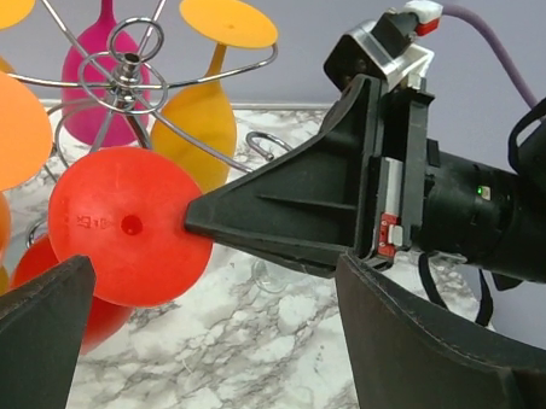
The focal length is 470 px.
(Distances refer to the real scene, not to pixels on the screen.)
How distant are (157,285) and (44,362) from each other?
0.09 m

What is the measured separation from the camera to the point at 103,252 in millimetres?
193

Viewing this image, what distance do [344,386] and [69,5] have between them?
59.6cm

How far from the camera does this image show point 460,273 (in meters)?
0.90

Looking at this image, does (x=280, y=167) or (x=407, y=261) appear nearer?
(x=280, y=167)

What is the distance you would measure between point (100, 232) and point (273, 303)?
1.585 ft

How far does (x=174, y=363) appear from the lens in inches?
21.28

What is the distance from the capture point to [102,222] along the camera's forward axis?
7.79 inches

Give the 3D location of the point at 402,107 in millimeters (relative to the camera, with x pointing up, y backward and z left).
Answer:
(49, -244, -65)

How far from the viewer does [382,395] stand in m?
0.11

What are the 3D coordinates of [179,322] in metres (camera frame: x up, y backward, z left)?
(-0.145, -0.571, 0.115)

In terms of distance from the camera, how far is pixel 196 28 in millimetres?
332

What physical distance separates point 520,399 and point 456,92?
93.8 cm

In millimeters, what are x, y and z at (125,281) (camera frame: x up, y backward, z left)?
(-32, -193, 62)

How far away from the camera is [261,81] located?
84.9 cm

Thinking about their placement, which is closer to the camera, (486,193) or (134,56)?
(486,193)

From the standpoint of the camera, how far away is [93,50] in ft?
1.21

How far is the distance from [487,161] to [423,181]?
0.73 metres

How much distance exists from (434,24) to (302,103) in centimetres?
68.2

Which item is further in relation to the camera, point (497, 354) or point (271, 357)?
point (271, 357)

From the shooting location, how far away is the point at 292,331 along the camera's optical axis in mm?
647

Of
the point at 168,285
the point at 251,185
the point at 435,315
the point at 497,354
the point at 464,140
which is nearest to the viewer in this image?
the point at 497,354

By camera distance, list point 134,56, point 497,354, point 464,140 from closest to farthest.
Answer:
point 497,354 → point 134,56 → point 464,140
